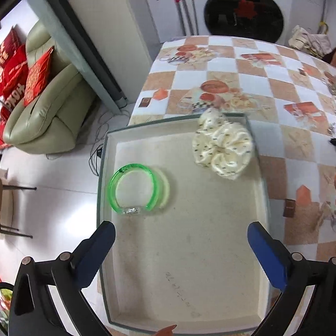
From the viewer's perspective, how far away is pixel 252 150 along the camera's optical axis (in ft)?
0.457

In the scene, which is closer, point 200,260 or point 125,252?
point 200,260

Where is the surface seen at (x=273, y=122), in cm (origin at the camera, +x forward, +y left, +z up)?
(21.5, -17.2, 7.8)

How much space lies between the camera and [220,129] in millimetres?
169

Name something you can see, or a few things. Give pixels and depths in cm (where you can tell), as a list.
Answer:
- green bangle (112, 186)
- cream polka-dot scrunchie (223, 147): 17.5 cm
- shallow grey-rimmed tray (101, 180): 21.3 cm

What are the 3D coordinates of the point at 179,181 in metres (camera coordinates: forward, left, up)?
(0.213, -0.015, -0.018)

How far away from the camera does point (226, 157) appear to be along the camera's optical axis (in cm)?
17.6

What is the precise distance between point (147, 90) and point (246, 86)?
196 mm

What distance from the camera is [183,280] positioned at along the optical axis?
0.543 feet

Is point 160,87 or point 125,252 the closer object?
point 125,252

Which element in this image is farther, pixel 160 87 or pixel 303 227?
pixel 160 87

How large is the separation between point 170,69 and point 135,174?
0.249m

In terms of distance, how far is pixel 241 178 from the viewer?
19.6cm

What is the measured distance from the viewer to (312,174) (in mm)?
171

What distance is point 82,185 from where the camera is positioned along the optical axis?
37.19 inches

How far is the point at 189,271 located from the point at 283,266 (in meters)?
0.147

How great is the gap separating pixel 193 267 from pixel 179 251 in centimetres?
2.7

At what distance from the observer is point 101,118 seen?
1102 millimetres
